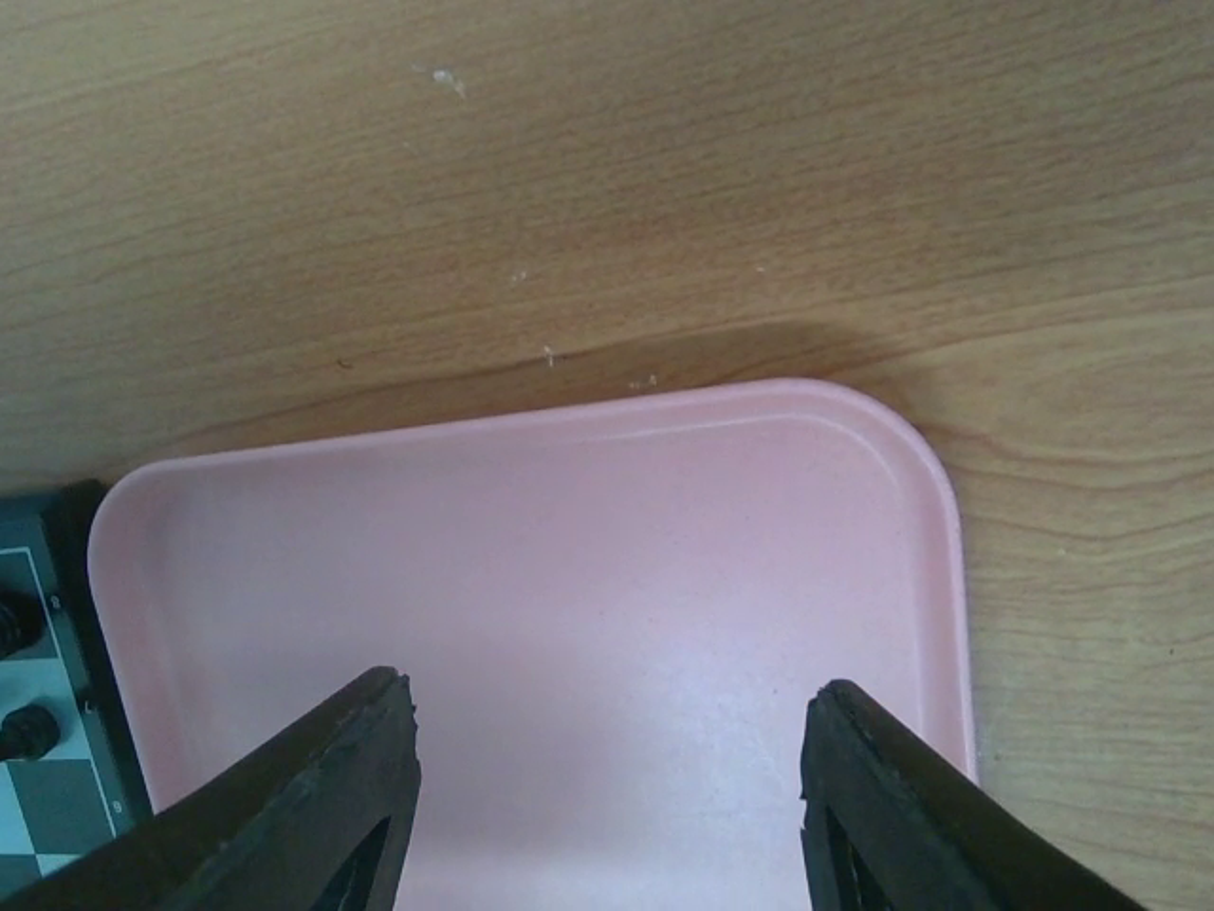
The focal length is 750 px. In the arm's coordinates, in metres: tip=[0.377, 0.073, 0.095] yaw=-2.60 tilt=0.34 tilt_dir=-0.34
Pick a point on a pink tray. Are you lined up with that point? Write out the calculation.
Pink tray: at (617, 589)
Where the gripper would land: (695, 533)
Offset right in the picture ≈ -0.019 m
Offset up in the picture ≈ -0.016 m
Picture right, in the arm's axes = (cos(yaw), sin(yaw)) = (cos(-2.60), sin(-2.60)) = (-0.857, -0.516)
Picture up, in the arm's axes = (-sin(yaw), cos(yaw)) = (0.516, -0.857)
Move = offset right × picture right + offset up × picture up = -0.019 × (-0.857, -0.516) + (-0.016) × (0.516, -0.857) = (0.008, 0.024) m
Target = tip + move = (0.377, 0.073) + (0.008, 0.024) = (0.385, 0.097) m
Length of the move = √(0.008² + 0.024²) = 0.025 m
Lined up (within 0.02 m)? 0.025 ≥ 0.02, so no
